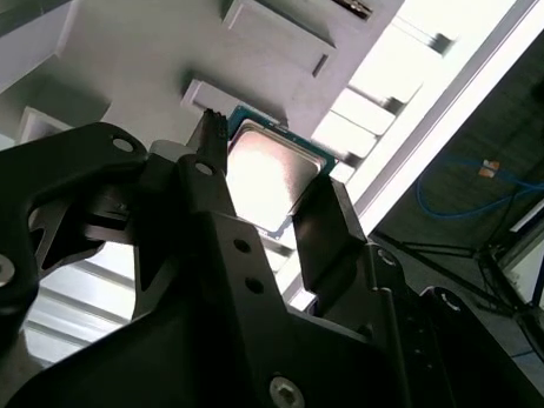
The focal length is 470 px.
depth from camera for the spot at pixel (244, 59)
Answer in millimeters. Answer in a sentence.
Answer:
In camera coordinates, the spot at pixel (244, 59) has a depth of 244mm.
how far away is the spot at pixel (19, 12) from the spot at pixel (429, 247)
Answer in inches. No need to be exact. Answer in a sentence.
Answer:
The distance from the spot at pixel (429, 247) to the spot at pixel (19, 12) is 53in.
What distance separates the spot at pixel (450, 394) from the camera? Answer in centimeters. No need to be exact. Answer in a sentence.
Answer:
From the lens, the spot at pixel (450, 394) is about 8cm away.
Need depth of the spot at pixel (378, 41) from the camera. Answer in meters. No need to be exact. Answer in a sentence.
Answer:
From where the picture was taken, the spot at pixel (378, 41) is about 0.25m away.
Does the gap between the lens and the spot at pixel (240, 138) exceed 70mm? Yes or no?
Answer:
yes
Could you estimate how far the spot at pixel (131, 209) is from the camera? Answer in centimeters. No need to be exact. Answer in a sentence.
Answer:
In camera coordinates, the spot at pixel (131, 209) has a depth of 11cm.
